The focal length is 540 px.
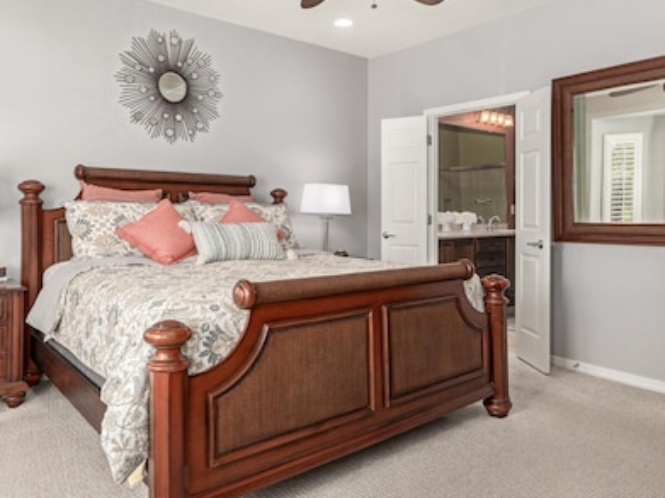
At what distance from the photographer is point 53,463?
2.39m

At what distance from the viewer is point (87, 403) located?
2.44 m

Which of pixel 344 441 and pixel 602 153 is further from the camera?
pixel 602 153

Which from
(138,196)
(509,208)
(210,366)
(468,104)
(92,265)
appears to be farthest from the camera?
(509,208)

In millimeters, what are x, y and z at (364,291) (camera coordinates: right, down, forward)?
(134, 182, 2356)

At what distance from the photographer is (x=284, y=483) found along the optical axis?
230 centimetres

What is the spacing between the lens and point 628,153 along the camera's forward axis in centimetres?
383

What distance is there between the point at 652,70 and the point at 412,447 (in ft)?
9.29

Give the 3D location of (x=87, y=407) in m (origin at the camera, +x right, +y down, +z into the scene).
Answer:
(-1.14, 0.73, 2.45)

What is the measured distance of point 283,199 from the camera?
15.4 ft

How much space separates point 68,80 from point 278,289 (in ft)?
8.47

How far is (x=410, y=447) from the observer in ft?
8.77

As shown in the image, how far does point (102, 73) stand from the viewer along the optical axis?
3700mm

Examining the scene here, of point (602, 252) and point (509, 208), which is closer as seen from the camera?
point (602, 252)

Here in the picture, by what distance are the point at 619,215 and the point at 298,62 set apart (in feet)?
9.57

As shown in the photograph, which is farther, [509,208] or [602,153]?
[509,208]

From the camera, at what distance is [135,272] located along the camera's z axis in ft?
9.10

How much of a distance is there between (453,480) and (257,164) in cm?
308

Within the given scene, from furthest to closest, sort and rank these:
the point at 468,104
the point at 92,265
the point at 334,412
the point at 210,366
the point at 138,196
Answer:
1. the point at 468,104
2. the point at 138,196
3. the point at 92,265
4. the point at 334,412
5. the point at 210,366

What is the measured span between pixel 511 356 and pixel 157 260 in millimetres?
2939

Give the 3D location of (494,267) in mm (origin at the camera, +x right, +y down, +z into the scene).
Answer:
(1832, 209, 6328)

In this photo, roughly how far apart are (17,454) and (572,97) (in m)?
4.10

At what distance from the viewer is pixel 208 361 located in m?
1.88
